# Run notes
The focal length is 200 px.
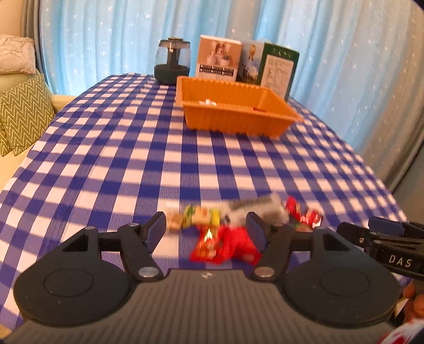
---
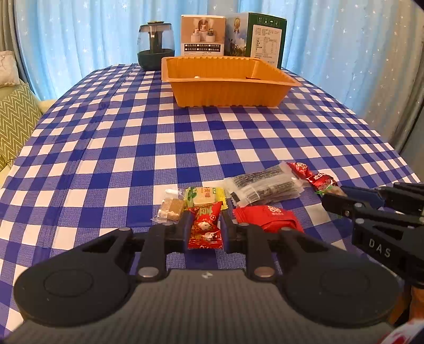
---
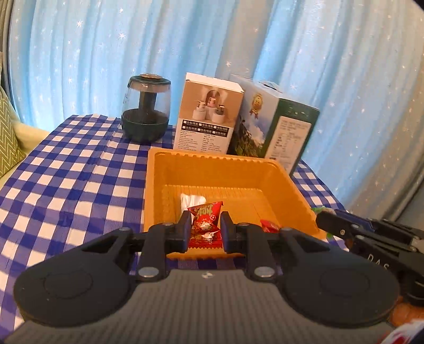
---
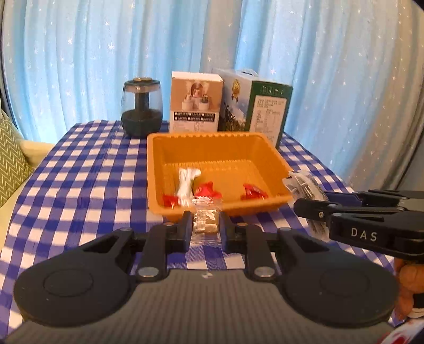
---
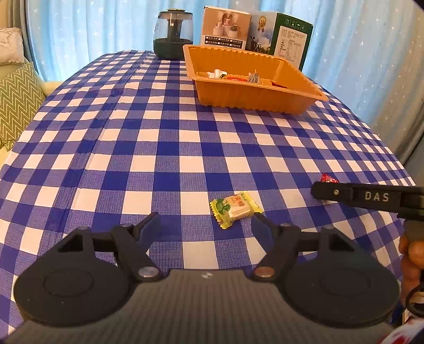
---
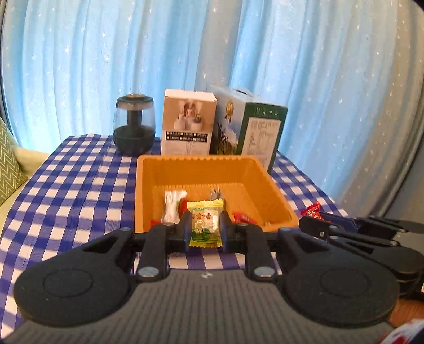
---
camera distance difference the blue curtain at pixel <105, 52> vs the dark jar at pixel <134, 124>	118 millimeters
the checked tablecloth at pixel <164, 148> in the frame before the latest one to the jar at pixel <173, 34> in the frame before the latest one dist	467 millimeters
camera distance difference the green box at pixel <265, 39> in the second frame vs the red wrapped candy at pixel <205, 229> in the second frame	321 millimeters
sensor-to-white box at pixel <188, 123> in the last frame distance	499 millimeters
